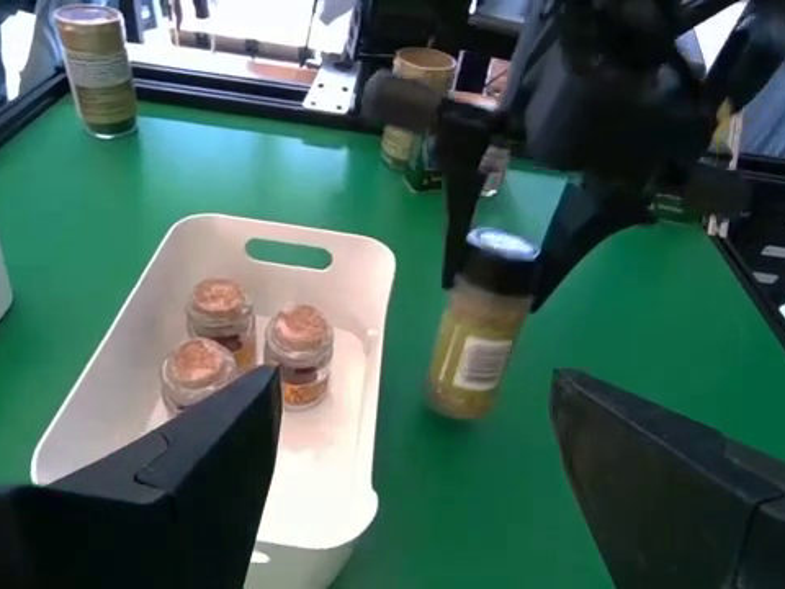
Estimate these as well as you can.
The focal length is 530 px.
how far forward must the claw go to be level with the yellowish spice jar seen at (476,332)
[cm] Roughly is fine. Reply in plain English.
Moving straight along its axis, the tool tip reaches the level of the yellowish spice jar seen at (476,332) after 16 cm.

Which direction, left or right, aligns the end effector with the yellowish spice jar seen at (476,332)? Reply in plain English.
The yellowish spice jar seen at (476,332) lies to the gripper's right.

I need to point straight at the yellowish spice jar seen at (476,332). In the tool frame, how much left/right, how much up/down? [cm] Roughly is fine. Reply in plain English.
Aligning the claw with the yellowish spice jar seen at (476,332) in gripper coordinates takes 5 cm to the right and 6 cm down.

